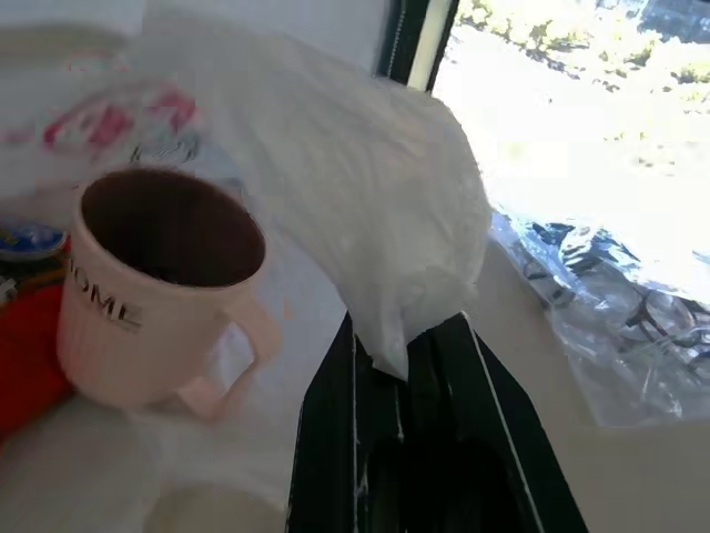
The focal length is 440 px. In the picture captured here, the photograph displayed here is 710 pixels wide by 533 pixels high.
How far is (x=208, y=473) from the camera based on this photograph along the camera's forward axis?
0.204 meters

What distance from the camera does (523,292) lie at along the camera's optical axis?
0.368 metres

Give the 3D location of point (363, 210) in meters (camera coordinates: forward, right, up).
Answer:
(0.082, 0.003, 0.010)

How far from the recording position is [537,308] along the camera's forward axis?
0.355 m

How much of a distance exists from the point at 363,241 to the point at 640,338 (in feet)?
1.114

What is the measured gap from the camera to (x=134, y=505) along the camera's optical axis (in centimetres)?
18.7

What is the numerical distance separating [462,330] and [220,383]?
0.200 meters

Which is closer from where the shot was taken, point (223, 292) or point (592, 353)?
point (223, 292)

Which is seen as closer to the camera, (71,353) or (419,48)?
(71,353)

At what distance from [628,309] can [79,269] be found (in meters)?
0.375

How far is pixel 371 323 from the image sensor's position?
68mm

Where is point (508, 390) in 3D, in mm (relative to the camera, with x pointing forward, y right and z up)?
(63, 23, -18)

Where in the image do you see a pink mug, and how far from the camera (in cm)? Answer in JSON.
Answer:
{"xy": [156, 289], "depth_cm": 15.7}

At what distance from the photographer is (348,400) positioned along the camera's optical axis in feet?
0.200

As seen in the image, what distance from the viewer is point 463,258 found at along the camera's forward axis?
0.077 metres

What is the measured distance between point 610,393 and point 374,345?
0.298 m

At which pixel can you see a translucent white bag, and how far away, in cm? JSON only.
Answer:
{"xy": [366, 189], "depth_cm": 8.6}

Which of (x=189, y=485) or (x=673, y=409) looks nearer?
(x=189, y=485)

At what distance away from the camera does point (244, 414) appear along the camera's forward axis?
230 millimetres
